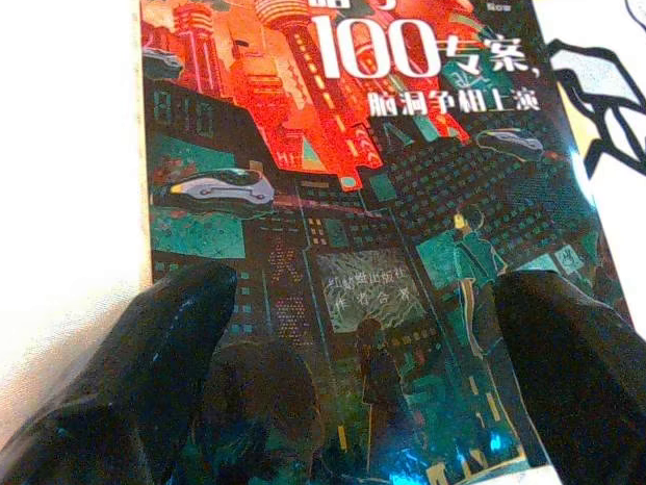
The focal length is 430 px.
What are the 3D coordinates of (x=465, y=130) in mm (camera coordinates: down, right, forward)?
(-36, 46, 136)

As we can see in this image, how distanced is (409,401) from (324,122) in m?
0.081

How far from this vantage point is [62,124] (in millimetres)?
110

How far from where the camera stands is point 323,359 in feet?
0.345

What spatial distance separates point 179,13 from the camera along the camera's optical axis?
124 millimetres

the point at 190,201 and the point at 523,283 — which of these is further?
the point at 190,201

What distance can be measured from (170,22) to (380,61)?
0.065 meters

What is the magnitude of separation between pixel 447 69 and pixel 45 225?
0.129 m

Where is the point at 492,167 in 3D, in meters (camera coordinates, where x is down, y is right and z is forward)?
(-0.024, 0.054, 0.133)

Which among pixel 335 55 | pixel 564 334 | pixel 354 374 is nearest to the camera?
pixel 564 334

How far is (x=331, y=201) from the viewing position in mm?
119

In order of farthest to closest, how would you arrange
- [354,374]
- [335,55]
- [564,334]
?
1. [335,55]
2. [354,374]
3. [564,334]

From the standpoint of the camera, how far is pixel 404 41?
142 mm

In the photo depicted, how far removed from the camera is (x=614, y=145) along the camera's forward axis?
150 mm

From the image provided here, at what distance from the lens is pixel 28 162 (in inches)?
4.14

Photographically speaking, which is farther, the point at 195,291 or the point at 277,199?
the point at 277,199

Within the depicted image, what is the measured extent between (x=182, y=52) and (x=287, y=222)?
5.9 cm

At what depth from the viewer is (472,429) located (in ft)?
0.345

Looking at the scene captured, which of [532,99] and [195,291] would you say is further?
[532,99]

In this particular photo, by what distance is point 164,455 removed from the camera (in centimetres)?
6.8

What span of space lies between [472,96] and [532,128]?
2.3 centimetres

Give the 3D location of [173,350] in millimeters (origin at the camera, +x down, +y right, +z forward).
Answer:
(17, -24, 68)

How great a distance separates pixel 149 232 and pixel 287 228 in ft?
0.115
